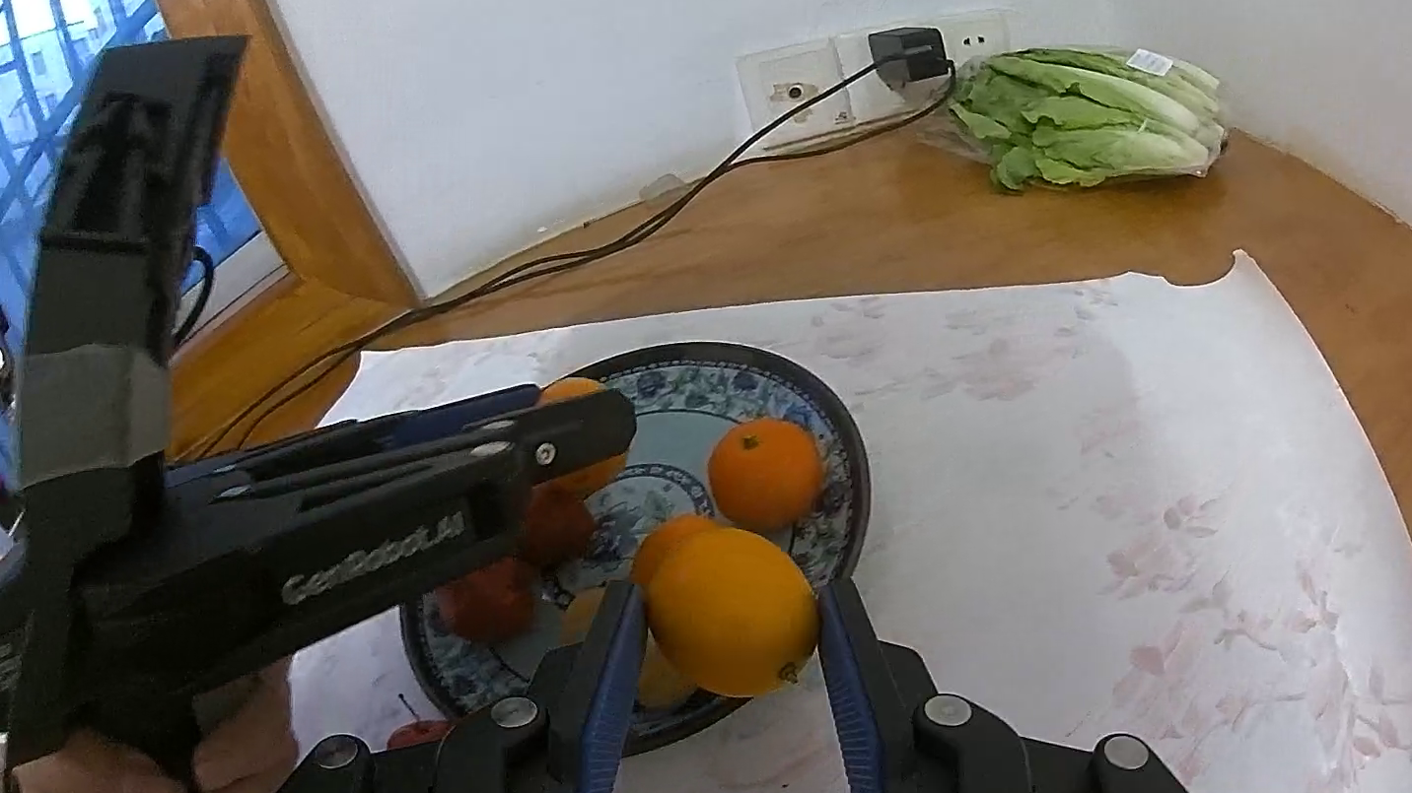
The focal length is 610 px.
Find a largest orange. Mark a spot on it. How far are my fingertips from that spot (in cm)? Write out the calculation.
Where the fingertips would meet: at (738, 608), depth ~ 12.9 cm
Largest orange: at (731, 608), depth ~ 11.0 cm
Forward = object depth - fingertip depth = 11.0 - 12.9 = -1.9 cm
Right of the fingertips ~ -0.2 cm
Down from the fingertips ~ -0.6 cm
Straight-line distance = sqrt(forward**2 + right**2 + down**2) = sqrt((-1.9)**2 + (-0.2)**2 + (-0.6)**2) = 2.0 cm
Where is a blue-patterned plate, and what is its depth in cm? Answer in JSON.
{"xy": [692, 395], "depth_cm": 25.0}
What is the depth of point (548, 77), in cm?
41.0
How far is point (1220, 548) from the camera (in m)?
0.14
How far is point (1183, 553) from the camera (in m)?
0.14
